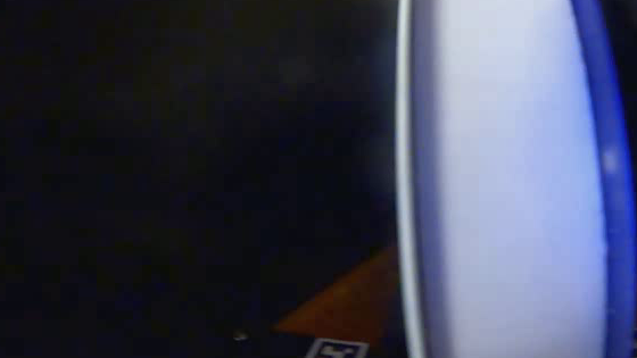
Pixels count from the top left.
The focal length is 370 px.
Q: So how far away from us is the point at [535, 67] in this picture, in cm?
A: It's roughly 7 cm from the lens.
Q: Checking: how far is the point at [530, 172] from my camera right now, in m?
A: Roughly 0.07 m.
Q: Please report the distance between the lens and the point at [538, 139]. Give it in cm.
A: 7 cm from the camera.
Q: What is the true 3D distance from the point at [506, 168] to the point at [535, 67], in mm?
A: Close to 30 mm.
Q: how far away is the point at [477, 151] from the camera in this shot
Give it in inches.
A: About 3 in.
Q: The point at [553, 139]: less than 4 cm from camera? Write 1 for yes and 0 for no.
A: 0
